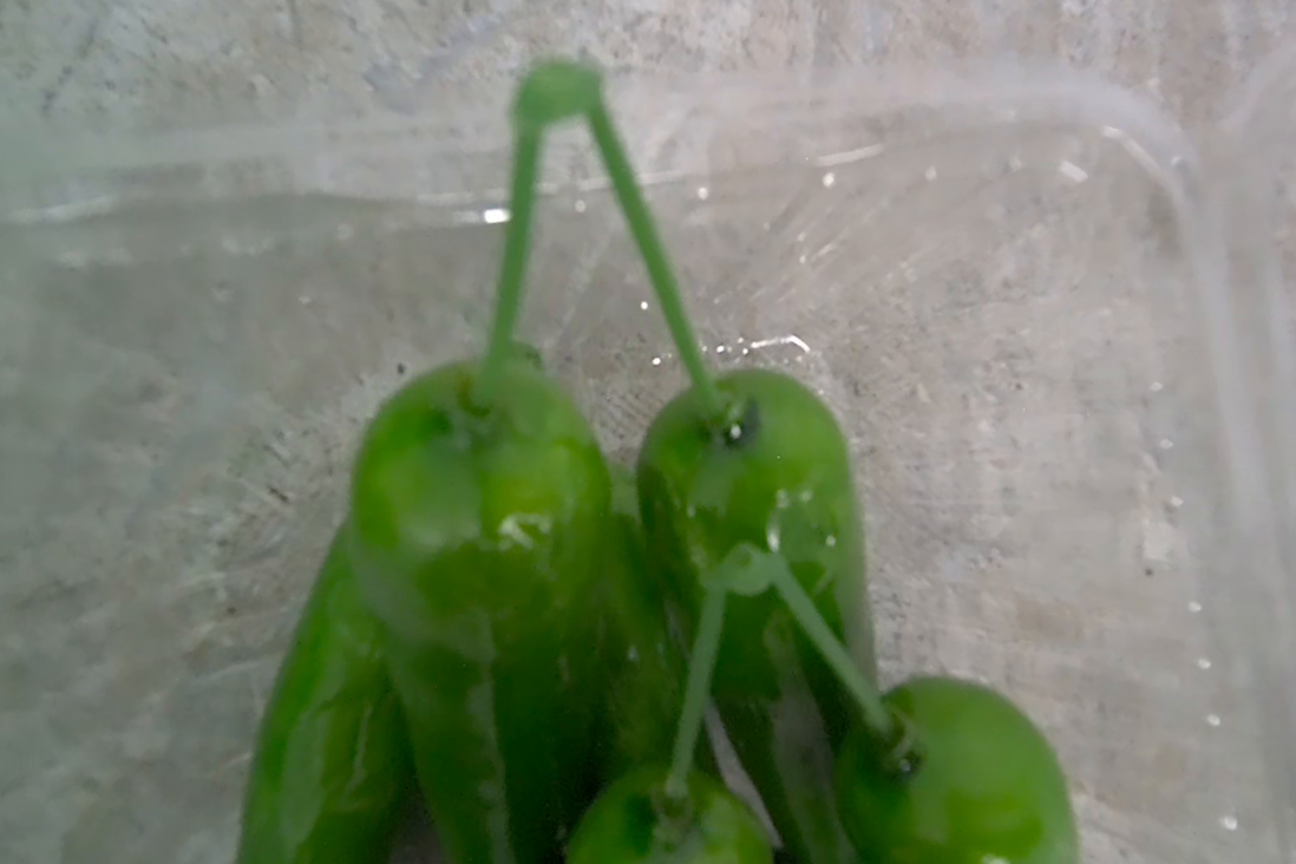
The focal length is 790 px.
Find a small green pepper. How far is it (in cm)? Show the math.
Location: (324, 802)
Edge pixels: (241, 822), (390, 852)
Apparent size = √((390 - 241)² + (852 - 822)²) = 152 px
Real size ≈ 1.7 cm
Depth = focal length × real size / apparent size = 790 × 1.7 / 152 = 8.8 cm
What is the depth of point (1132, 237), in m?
0.147
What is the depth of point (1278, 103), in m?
0.158
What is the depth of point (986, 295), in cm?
13.9
